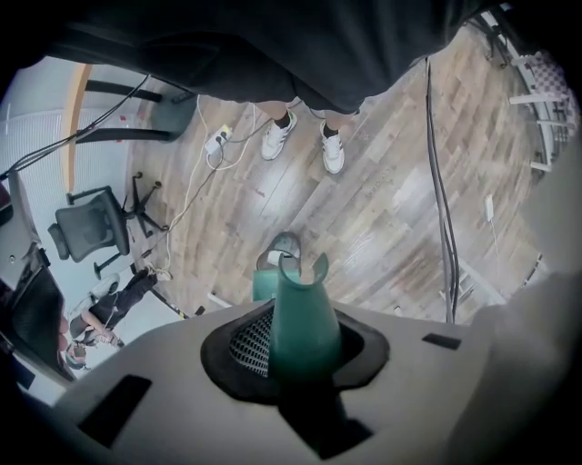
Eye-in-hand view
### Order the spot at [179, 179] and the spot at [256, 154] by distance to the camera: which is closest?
the spot at [256, 154]

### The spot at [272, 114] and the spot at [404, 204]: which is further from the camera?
the spot at [404, 204]

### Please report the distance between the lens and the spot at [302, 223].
87.3 cm

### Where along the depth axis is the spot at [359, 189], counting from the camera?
74.4 cm

